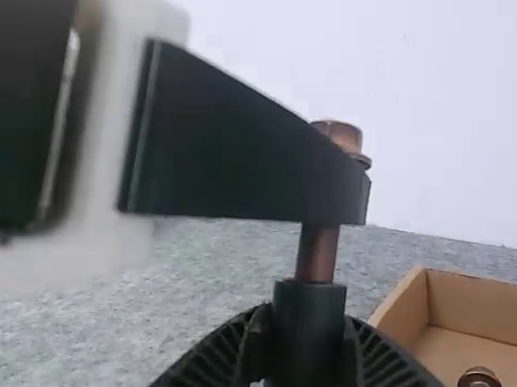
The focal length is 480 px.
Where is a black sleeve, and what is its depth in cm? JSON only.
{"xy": [301, 375], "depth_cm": 11.4}
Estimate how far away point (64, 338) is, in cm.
30.2
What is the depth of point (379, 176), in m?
0.457
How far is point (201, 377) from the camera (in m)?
0.095
